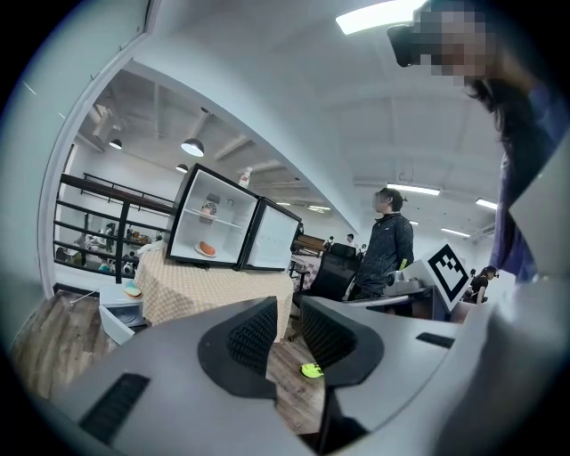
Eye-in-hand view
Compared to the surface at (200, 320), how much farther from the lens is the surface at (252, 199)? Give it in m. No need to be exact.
0.7 m.
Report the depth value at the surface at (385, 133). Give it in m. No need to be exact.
2.1 m.
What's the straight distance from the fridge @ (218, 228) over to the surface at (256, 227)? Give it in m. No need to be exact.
0.3 m.
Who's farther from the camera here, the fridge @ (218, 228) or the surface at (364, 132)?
The surface at (364, 132).
